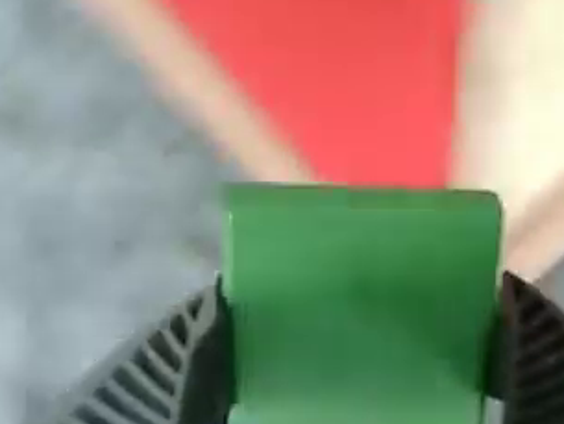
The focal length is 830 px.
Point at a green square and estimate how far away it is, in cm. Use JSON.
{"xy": [357, 289], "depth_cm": 11.7}
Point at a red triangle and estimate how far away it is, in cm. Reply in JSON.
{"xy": [350, 63], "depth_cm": 17.5}
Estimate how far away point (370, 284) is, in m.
0.12
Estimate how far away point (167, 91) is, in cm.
18.7
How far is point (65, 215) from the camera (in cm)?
19.6
